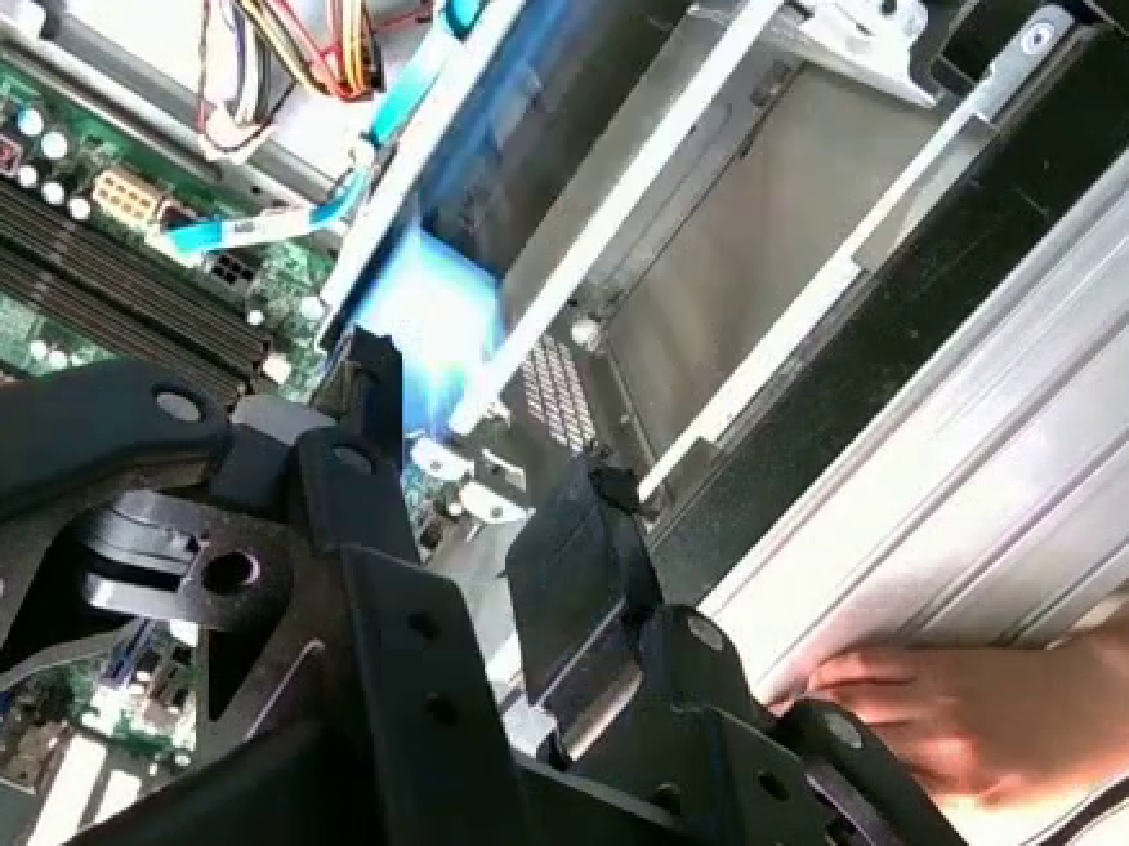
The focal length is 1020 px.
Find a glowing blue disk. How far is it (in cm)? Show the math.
Position in the image: (424, 272)
Opposite edges: (359, 300), (480, 369)
Apparent size = sqrt((480 - 359)^2 + (369 - 300)^2) = 139 px
Real size: about 2.9 cm
Distance = focal length * real size / apparent size = 1020 * 2.9 / 139 = 21.3 cm
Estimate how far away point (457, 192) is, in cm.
20.6
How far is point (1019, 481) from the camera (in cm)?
40.4
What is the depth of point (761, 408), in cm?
20.5
